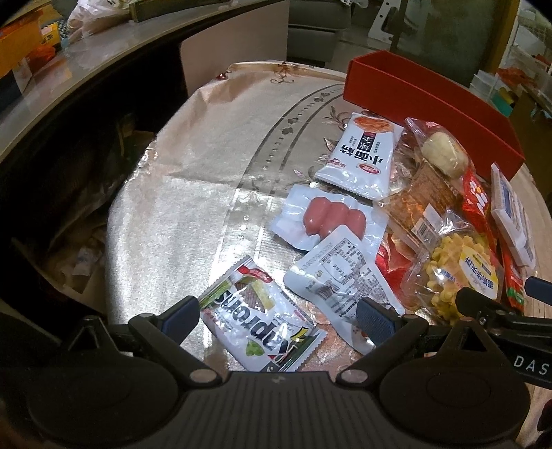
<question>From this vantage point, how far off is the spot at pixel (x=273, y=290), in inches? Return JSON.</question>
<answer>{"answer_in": 6.9}</answer>
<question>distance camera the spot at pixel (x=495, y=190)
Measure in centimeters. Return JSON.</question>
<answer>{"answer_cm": 21.0}</answer>
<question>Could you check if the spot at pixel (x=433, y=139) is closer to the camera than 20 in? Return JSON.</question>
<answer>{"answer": true}</answer>
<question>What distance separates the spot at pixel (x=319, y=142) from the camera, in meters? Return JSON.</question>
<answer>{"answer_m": 0.273}</answer>
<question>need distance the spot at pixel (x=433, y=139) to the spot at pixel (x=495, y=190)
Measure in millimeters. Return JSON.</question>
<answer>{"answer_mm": 96}</answer>
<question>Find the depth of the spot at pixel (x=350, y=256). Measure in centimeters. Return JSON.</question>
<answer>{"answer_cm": 18.8}</answer>
